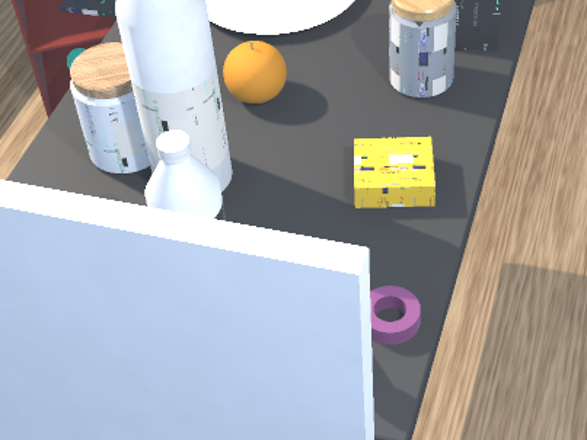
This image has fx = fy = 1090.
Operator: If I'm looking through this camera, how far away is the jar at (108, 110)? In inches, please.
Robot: 45.8 inches
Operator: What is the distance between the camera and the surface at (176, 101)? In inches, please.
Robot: 43.1 inches
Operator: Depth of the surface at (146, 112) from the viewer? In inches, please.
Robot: 44.1 inches
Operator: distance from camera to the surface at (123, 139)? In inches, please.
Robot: 47.0 inches
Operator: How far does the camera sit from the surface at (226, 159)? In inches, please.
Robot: 47.0 inches
